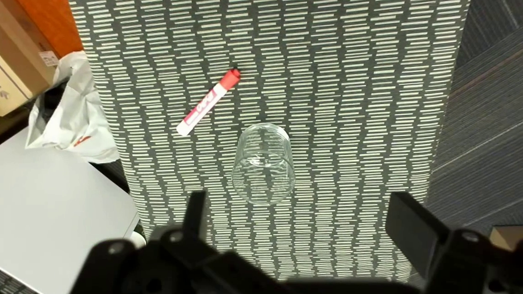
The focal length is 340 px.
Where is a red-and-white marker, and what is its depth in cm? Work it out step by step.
Position in the image: (208, 102)
Opposite edges: (180, 133), (238, 71)
Size in the image = sqrt((238 - 180)**2 + (133 - 71)**2) = 85 px
True size ~ 11.8 cm
Distance = focal length * true size / size in the image = 340 * 11.8 / 85 = 47.2 cm
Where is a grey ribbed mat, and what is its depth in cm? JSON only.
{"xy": [349, 91], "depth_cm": 44.6}
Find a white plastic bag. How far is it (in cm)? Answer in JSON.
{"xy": [74, 114], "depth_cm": 86.9}
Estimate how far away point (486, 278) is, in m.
0.090
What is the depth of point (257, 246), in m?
0.605
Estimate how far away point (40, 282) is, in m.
0.823
